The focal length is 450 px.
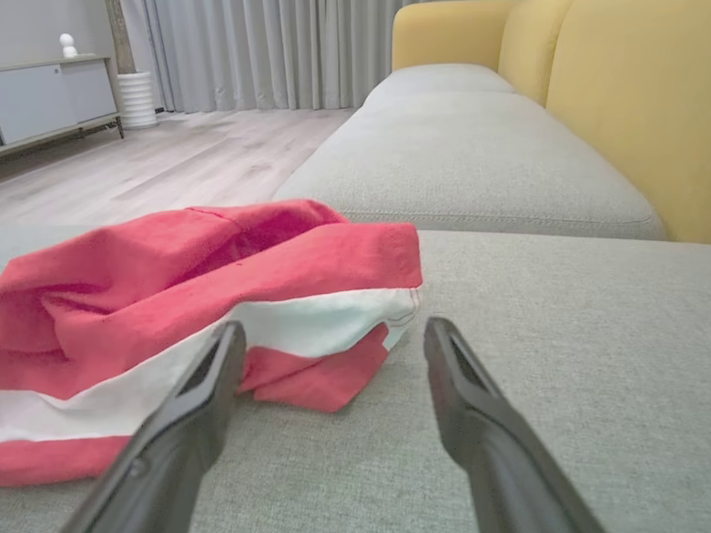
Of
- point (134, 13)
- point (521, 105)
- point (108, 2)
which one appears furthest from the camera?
point (134, 13)

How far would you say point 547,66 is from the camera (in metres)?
1.503

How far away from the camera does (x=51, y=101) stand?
2.293m

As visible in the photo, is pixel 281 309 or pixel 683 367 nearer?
pixel 281 309

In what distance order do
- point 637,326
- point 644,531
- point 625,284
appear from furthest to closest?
1. point 625,284
2. point 637,326
3. point 644,531

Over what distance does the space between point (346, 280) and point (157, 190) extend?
1.875m

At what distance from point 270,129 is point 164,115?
1323 mm

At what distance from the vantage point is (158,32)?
3607 mm

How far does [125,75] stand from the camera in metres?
2.978

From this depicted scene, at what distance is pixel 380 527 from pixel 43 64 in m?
2.848

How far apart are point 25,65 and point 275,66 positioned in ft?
6.148

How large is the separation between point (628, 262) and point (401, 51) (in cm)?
261.1

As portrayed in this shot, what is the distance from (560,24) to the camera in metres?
1.431

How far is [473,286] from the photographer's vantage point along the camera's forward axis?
0.329 meters

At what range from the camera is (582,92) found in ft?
3.599

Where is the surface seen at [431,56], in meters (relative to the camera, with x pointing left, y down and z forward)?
(-0.420, -1.178, 2.630)

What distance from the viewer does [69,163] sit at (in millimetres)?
2355

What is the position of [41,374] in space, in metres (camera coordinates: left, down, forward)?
(0.160, 0.055, 0.214)

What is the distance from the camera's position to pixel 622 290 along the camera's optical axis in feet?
1.073

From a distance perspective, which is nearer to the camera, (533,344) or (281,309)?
(281,309)

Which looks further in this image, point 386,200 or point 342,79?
point 342,79

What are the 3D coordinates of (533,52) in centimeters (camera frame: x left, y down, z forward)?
(-61.5, -74.1, 163.2)

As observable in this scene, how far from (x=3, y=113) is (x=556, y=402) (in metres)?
2.631
